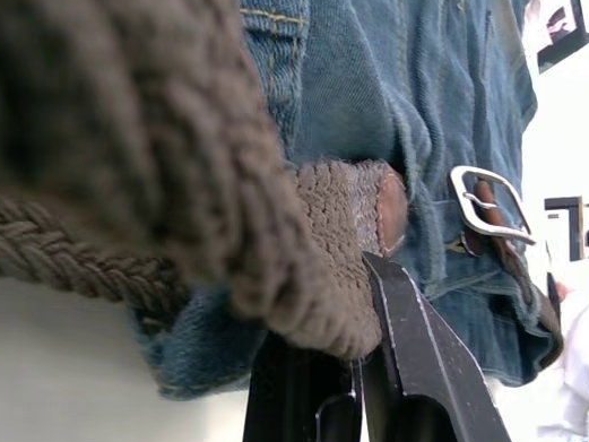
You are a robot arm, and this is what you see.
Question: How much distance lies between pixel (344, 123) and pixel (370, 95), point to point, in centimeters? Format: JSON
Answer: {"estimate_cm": 1.2}

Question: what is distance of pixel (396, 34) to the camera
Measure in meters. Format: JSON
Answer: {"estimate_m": 0.191}

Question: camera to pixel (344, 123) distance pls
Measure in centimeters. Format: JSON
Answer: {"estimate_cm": 12.9}

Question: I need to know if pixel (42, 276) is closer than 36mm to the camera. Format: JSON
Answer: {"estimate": false}

